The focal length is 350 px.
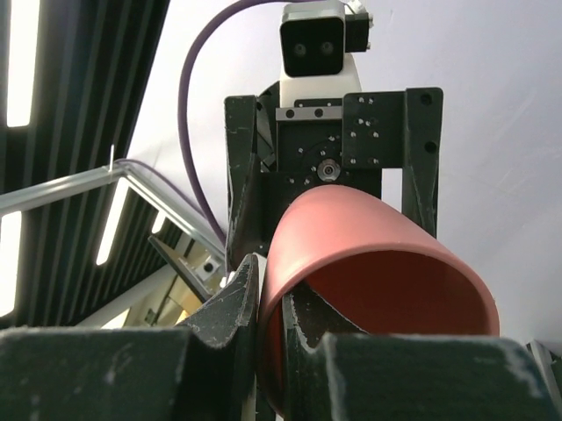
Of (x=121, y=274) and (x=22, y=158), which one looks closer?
(x=22, y=158)

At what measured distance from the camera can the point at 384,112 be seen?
22.2 centimetres

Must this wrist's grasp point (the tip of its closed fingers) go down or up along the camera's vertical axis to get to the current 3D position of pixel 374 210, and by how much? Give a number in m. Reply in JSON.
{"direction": "up", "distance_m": 0.021}

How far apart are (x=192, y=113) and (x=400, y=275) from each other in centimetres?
68.2

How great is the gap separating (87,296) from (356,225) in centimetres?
410.5

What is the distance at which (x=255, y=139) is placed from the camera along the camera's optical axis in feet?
0.728

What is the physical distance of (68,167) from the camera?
230.5 cm

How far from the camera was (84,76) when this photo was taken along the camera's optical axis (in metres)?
2.021

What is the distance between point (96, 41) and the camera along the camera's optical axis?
1957 mm

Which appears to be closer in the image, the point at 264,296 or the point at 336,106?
the point at 264,296

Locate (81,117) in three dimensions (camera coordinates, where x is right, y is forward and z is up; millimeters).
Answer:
(-1273, 2172, 615)

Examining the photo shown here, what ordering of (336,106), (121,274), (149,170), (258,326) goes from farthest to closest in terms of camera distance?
(121,274) → (149,170) → (336,106) → (258,326)

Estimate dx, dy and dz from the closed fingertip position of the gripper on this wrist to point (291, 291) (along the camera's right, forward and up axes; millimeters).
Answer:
(7, -50, -2)

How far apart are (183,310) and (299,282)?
4.950 meters

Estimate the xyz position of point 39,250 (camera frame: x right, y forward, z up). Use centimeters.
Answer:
(-184.3, 260.2, -28.3)

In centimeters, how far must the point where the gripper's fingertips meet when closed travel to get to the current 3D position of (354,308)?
5.1

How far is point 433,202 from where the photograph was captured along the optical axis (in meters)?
0.182

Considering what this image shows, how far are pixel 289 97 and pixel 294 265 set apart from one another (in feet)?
0.575

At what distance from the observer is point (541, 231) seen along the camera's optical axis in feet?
1.767

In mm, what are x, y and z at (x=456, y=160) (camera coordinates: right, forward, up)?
(285, 555, 87)

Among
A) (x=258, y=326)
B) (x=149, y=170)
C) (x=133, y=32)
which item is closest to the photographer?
(x=258, y=326)

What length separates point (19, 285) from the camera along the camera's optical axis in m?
2.608

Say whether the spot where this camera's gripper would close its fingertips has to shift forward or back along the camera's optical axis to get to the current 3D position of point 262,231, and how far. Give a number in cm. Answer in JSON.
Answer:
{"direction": "forward", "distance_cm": 9.0}

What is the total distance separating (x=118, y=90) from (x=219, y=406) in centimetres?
267.1

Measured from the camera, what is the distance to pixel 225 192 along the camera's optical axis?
784 millimetres

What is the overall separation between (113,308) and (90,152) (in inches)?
89.88
